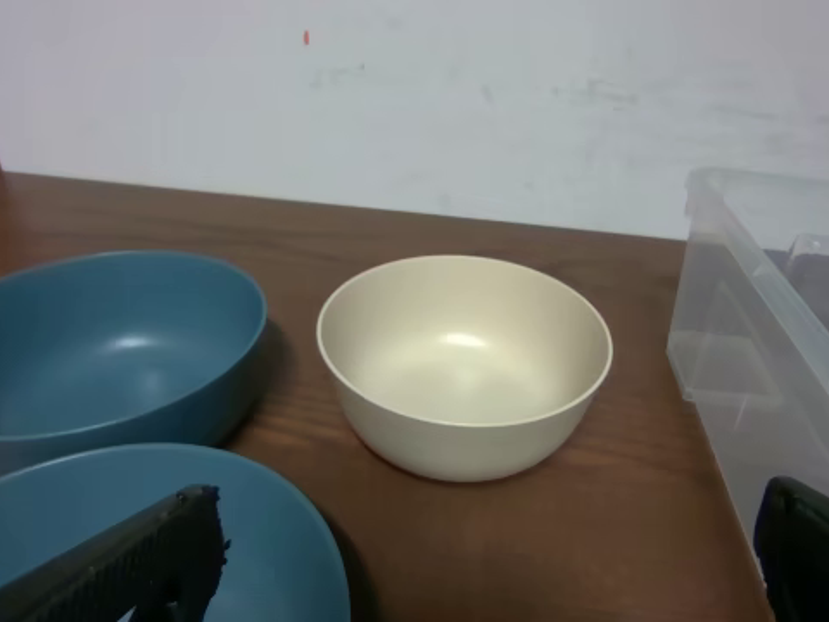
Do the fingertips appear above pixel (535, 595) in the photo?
Yes.
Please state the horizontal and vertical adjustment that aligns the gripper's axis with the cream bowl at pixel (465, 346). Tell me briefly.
You'd move 9 mm to the left and 120 mm down.
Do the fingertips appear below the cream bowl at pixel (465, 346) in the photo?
Yes.
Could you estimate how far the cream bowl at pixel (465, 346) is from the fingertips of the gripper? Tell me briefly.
294 mm, roughly.
